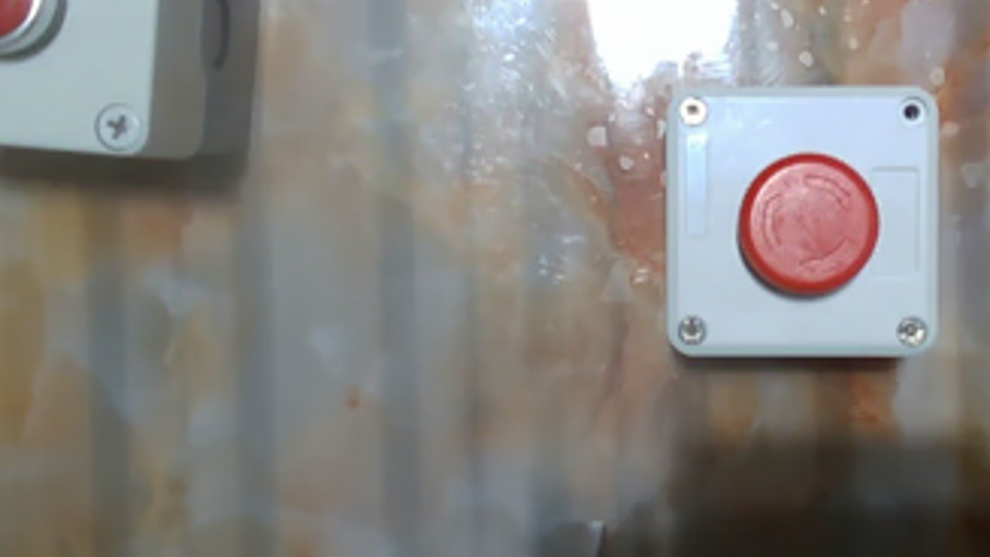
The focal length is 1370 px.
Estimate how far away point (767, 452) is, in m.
0.431
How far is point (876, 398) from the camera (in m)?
0.430
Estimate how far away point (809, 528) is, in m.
0.431
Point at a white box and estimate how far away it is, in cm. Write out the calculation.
Position in the image: (867, 125)
Edge pixels: (667, 222), (937, 222)
Span in pixels = 937 - 667 = 270 px
True span ≈ 7.1 cm
Distance = focal length × true span / span in pixels = 1370 × 7.1 / 270 = 36.0 cm
